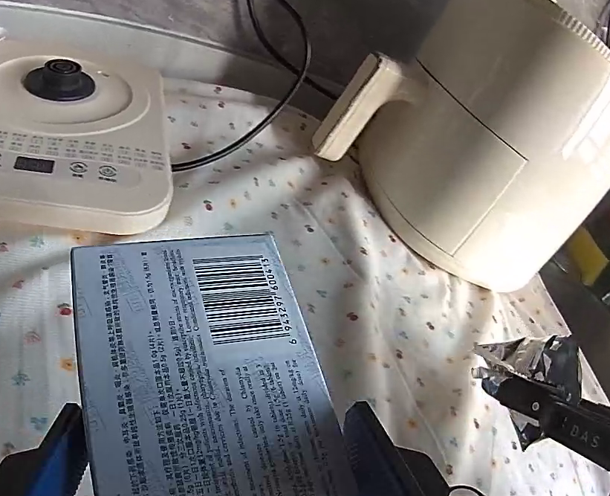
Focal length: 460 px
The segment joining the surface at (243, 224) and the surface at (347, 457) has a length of 9.2 inches.
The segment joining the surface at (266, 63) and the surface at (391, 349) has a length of 13.0 inches.
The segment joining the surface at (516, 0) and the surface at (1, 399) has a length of 16.8 inches.
